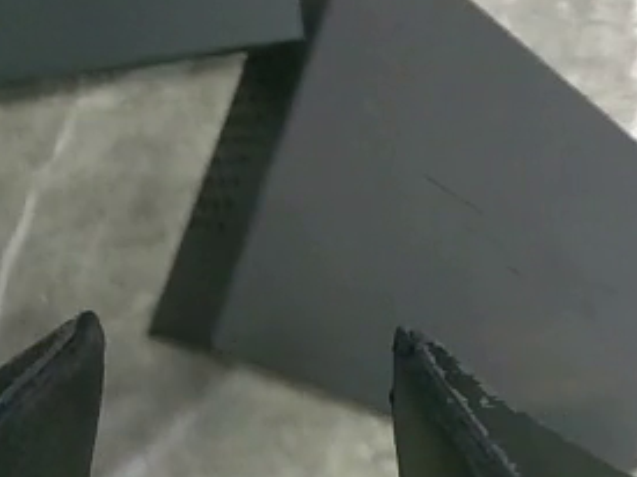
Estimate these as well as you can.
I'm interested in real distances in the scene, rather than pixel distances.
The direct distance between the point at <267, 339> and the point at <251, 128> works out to 4 cm.
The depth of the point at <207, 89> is 20 cm.
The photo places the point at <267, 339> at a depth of 18 cm.
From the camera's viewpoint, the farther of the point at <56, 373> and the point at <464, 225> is the point at <464, 225>.
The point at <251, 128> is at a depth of 19 cm.
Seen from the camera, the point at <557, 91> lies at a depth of 24 cm.
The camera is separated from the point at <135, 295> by 19 cm.
